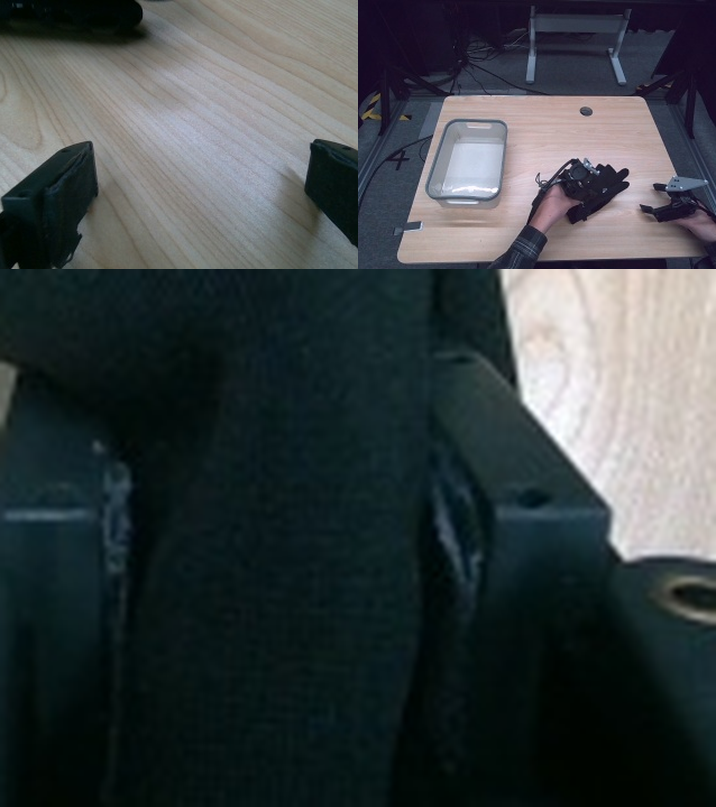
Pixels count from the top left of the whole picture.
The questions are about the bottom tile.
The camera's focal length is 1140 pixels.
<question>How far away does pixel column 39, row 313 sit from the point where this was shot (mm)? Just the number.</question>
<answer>89</answer>
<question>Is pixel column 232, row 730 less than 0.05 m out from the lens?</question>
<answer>No</answer>
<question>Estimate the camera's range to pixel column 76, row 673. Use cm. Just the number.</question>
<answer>8.5</answer>
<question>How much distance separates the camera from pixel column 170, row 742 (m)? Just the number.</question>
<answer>0.088</answer>
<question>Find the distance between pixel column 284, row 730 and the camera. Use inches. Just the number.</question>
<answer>3.5</answer>
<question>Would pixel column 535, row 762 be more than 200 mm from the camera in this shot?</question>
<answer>No</answer>
